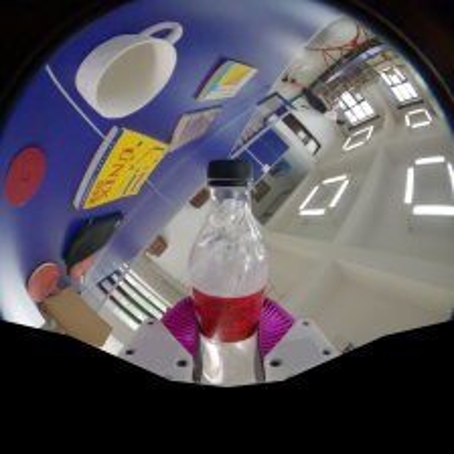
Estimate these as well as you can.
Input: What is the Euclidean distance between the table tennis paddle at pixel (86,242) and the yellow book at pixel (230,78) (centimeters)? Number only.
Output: 60.9
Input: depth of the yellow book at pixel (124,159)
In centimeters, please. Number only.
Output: 31.0
